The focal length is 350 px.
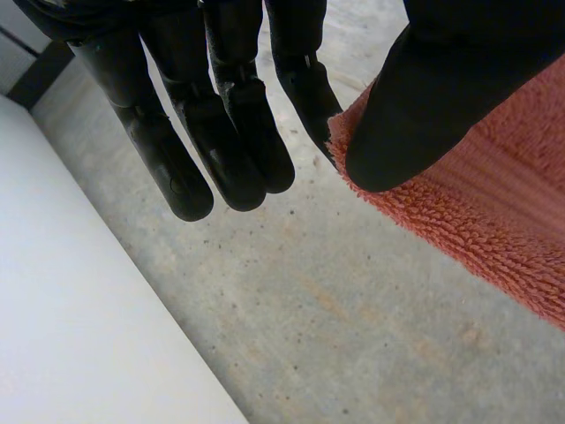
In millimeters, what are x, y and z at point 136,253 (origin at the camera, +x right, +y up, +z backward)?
(-321, -83, -755)

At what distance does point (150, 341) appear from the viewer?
532mm

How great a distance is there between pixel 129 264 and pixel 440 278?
59.0cm

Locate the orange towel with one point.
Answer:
[478, 203]

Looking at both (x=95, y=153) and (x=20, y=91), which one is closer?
(x=95, y=153)

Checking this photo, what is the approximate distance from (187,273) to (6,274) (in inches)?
11.63

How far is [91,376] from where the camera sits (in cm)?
39.2

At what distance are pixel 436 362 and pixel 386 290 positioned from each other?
115mm

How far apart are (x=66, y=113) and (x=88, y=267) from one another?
0.709 meters

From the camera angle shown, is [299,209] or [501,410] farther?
[299,209]

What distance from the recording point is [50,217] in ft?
2.131

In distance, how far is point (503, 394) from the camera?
42.5cm

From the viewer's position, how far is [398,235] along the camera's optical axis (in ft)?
1.774

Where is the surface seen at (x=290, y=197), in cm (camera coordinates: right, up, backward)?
(1.2, 3.2, -64.3)

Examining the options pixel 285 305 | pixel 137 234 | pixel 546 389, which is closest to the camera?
pixel 546 389

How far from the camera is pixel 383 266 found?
1.752 ft

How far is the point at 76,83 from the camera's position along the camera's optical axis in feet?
3.612

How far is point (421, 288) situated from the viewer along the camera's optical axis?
502 millimetres
